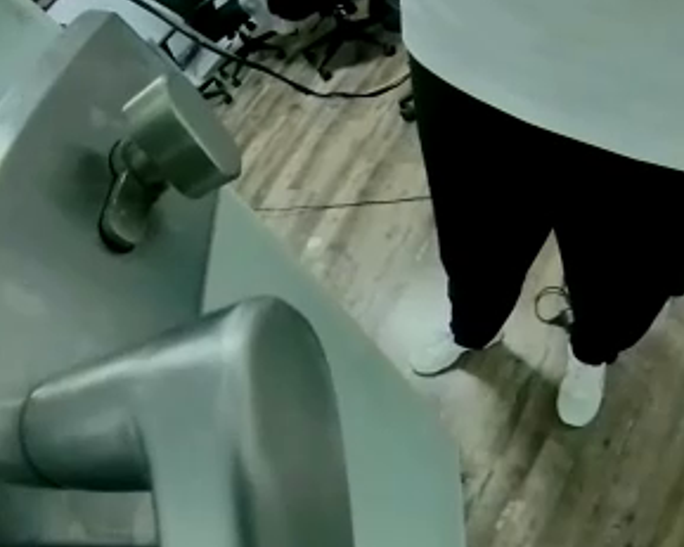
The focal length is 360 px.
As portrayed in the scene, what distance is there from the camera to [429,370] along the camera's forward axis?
1039 mm

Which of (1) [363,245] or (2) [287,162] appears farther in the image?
(2) [287,162]

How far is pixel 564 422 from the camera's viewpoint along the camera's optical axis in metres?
0.834

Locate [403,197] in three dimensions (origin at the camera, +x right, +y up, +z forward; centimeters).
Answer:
(24.4, 30.7, 148.8)

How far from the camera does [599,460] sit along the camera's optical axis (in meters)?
0.742

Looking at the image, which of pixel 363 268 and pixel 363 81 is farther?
pixel 363 81

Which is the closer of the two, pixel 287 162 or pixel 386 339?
pixel 386 339

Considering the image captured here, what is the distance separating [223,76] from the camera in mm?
2847

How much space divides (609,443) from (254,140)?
2296 millimetres

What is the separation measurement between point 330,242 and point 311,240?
10.0cm

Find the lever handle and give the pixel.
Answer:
(242,500)

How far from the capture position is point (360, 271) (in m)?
1.385

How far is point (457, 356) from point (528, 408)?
0.258 meters

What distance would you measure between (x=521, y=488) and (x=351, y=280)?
36.30 inches

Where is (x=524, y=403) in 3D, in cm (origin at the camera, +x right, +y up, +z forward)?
(52.6, -34.1, 90.7)

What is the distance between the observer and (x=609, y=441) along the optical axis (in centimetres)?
75.8

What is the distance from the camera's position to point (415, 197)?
1461 mm

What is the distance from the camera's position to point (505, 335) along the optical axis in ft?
3.391
